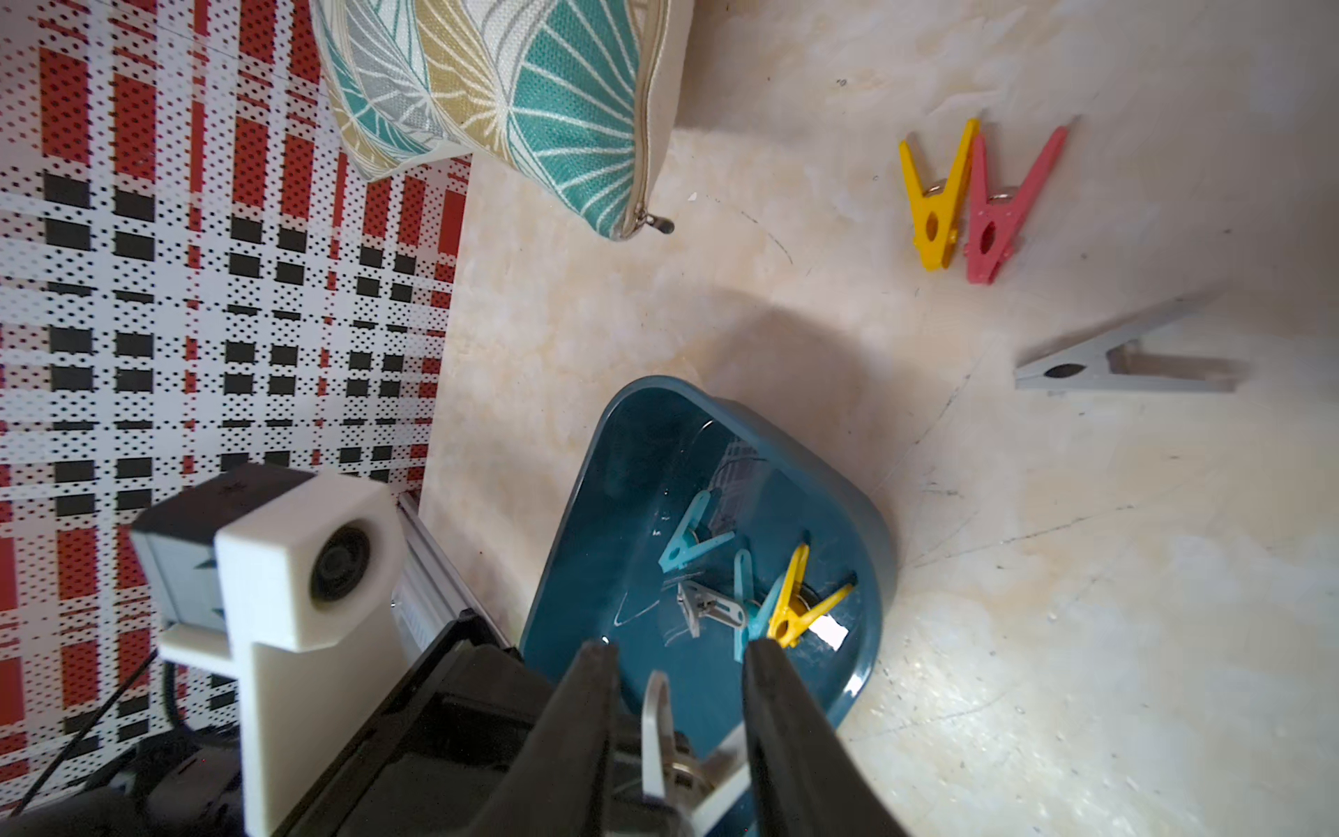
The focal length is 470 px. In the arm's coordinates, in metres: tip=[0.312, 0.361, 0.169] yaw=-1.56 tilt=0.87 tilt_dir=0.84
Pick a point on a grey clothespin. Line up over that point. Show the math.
Grey clothespin: pixel (655, 718)
Spot straight below the gripper: (860, 589)
Gap right in the picture ~ -0.020 m
Gap up in the picture ~ -0.017 m
Picture right, in the arm's axes = (cos(yaw), sin(yaw)) = (cos(-1.56), sin(-1.56)) = (0.011, -1.000)
Picture up, in the arm's axes = (-sin(yaw), cos(yaw)) = (1.000, 0.011)
Move = gap right * picture right + gap up * picture up = -0.020 * (0.011, -1.000) + (-0.017) * (1.000, 0.011) = (-0.017, 0.020) m
New position = tip + move = (0.312, 0.361) + (-0.017, 0.020) = (0.295, 0.381) m
Distance to move = sqrt((-0.017)**2 + 0.020**2) = 0.026 m
Lined up before moving (within 0.02 m)? 0.026 >= 0.02, so no
